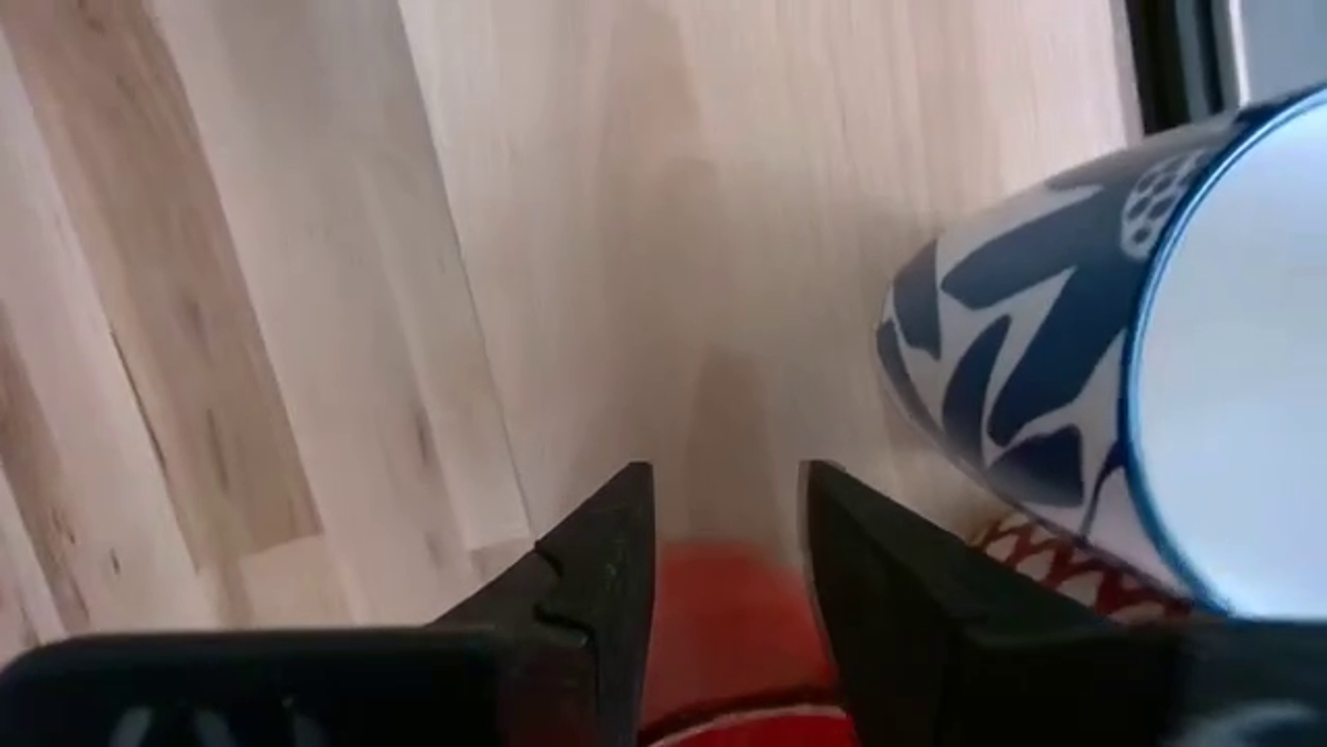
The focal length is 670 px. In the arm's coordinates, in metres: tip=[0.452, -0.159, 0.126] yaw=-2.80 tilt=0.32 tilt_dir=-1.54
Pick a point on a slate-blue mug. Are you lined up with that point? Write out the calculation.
Slate-blue mug: at (1104, 330)
Going straight down, the gripper lands at: (685, 424)
Offset right in the image ≈ 0.046 m
Offset up in the image ≈ 0.026 m
Image right, in the arm's axes = (cos(yaw), sin(yaw)) = (cos(-2.80), sin(-2.80)) = (-0.942, -0.335)
Image up, in the arm's axes = (-sin(yaw), cos(yaw)) = (0.335, -0.942)
Move = offset right × image right + offset up × image up = 0.046 × (-0.942, -0.335) + 0.026 × (0.335, -0.942) = (-0.035, -0.040) m
Goal = tip + move = (0.452, -0.159) + (-0.035, -0.040) = (0.417, -0.199) m
Distance to move = √((-0.035)² + (-0.040)²) = 0.053 m
Lined up (within 0.02 m)? 0.053 ≥ 0.02, so no
